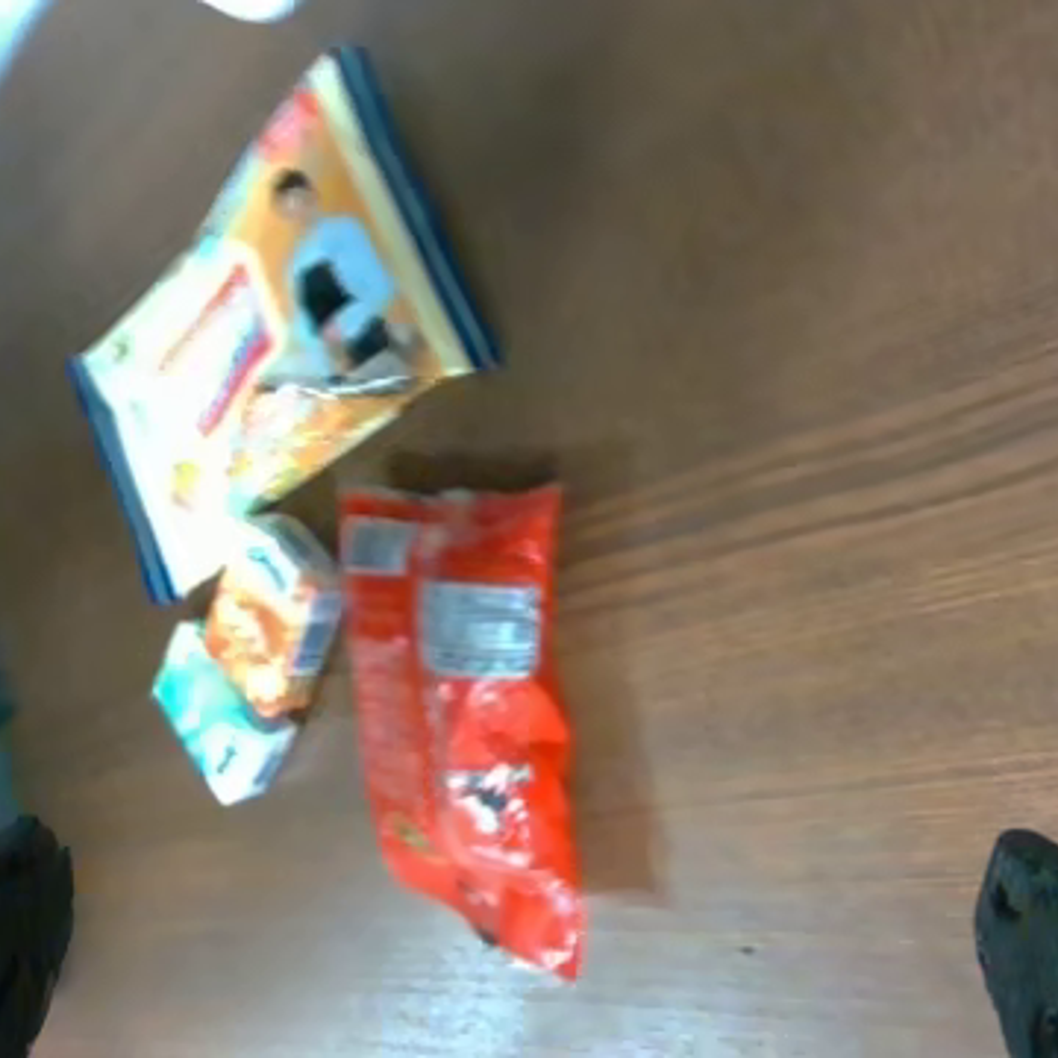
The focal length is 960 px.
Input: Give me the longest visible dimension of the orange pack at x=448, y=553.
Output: 16.3 centimeters
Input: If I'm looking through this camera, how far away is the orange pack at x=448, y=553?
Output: 32.7 centimeters
